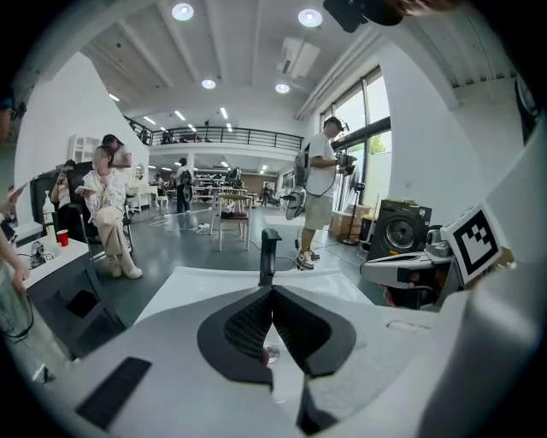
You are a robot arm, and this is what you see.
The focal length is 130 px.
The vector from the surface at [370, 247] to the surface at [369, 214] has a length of 1.28 metres.
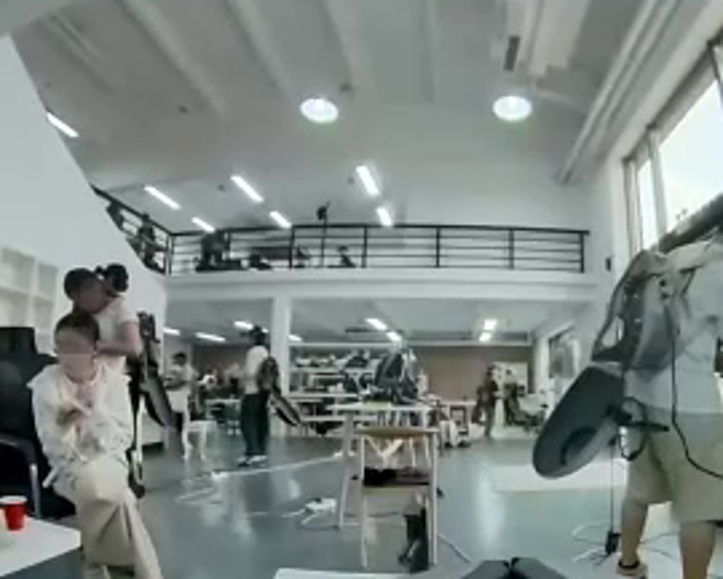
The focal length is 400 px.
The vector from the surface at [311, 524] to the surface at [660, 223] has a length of 4.87 metres.
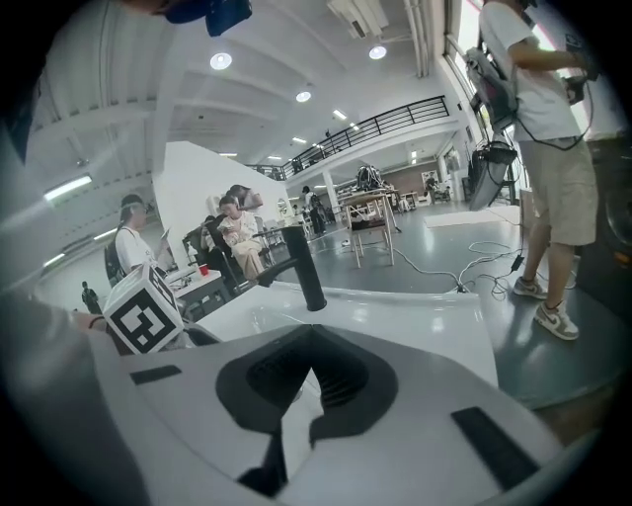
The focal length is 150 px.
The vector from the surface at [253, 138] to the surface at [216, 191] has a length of 4.66 metres.
